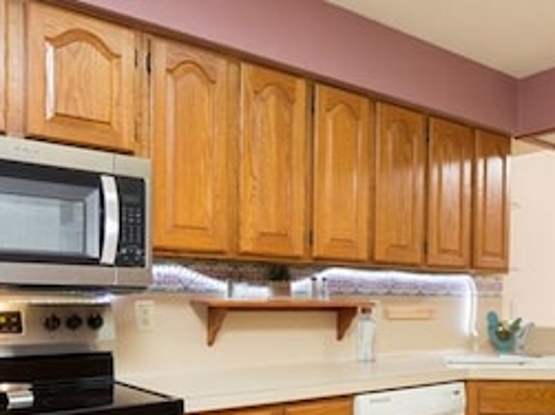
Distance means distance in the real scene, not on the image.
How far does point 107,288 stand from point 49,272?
0.18m

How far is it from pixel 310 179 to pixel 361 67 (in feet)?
1.86

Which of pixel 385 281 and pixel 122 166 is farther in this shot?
pixel 385 281

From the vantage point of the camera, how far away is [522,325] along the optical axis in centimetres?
360

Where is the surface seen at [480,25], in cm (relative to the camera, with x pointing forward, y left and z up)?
(305, -92, 80)

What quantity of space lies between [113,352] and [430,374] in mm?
1266

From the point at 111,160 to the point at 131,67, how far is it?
354 mm

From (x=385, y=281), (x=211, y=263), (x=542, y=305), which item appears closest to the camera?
(x=211, y=263)

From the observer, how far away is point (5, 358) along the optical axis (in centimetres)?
221

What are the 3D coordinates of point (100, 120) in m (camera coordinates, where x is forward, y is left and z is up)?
(2.35, 0.56, 0.27)

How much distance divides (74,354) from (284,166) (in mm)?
1070

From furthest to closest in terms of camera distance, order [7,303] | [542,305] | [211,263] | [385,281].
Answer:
[542,305] > [385,281] > [211,263] > [7,303]

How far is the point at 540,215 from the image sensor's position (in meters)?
4.15

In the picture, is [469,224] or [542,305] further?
[542,305]

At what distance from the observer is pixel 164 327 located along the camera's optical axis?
267 cm

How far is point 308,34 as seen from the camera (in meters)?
2.86

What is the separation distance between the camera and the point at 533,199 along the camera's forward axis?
413cm

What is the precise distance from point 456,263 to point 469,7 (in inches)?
47.4

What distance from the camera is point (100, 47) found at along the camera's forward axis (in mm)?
2387

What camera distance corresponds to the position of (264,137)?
8.94 ft

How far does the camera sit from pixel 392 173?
3.12 meters

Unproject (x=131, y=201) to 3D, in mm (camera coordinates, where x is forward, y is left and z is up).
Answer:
(2290, 463, 4)

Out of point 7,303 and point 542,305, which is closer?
point 7,303
